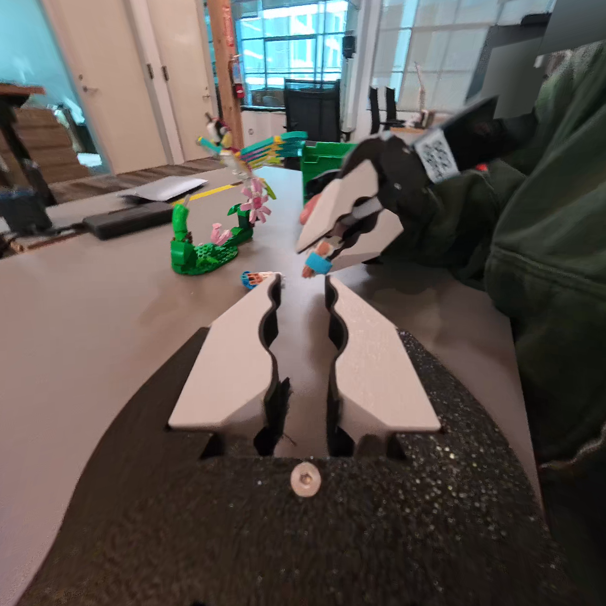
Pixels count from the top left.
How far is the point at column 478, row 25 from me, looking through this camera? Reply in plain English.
Depth: 453.5 cm.
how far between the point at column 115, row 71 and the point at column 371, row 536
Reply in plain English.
About 484.2 cm apart.
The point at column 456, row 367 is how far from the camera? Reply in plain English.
21.7 cm or so.
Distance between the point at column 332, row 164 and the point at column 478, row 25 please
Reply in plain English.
Around 697.0 cm, point to point.
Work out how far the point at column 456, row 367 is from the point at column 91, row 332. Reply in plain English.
approx 32.7 cm
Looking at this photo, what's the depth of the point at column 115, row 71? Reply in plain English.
314.3 cm, roughly.
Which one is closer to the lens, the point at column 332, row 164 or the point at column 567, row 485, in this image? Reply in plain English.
That would be the point at column 567, row 485.
